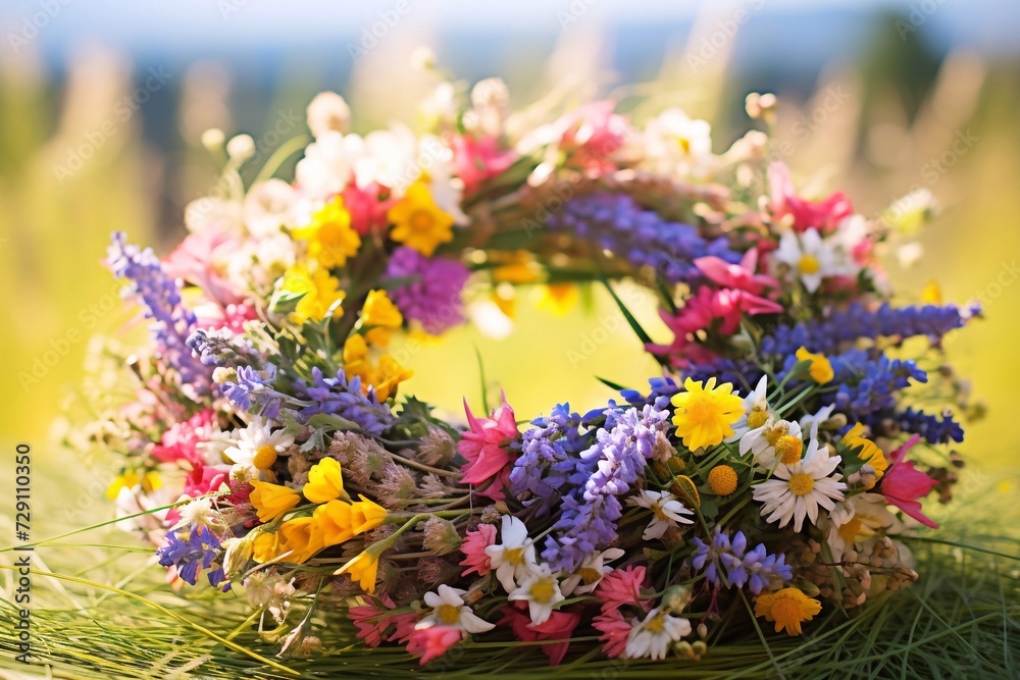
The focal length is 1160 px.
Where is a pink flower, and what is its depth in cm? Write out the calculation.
Location: (708, 318)
Edge pixels: (649, 351), (758, 296)
Size in pixels = √((758 - 649)² + (351 - 296)²) = 122 px
Physical size ≈ 5.0 cm
Distance from the camera = focal length · physical size / size in pixels = 1160 · 5.0 / 122 = 47.5 cm
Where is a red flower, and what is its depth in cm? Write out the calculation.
Location: (489, 450)
Edge pixels: (483, 494), (504, 395)
Size in pixels = √((504 - 483)² + (494 - 395)²) = 101 px
Physical size ≈ 3.5 cm
Distance from the camera = focal length · physical size / size in pixels = 1160 · 3.5 / 101 = 40.2 cm
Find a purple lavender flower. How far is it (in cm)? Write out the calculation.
Location: (867, 327)
Edge pixels: (763, 342), (977, 311)
Size in pixels = √((977 - 763)² + (342 - 311)²) = 216 px
Physical size ≈ 8.9 cm
Distance from the camera = focal length · physical size / size in pixels = 1160 · 8.9 / 216 = 47.8 cm
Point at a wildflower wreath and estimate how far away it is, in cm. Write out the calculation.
Location: (553, 489)
Edge pixels: (124, 373), (951, 416)
Size in pixels = √((951 - 124)² + (416 - 373)²) = 828 px
Physical size ≈ 30.4 cm
Distance from the camera = focal length · physical size / size in pixels = 1160 · 30.4 / 828 = 42.6 cm
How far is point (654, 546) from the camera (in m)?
0.399
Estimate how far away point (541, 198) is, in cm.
54.2
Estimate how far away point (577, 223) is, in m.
0.534
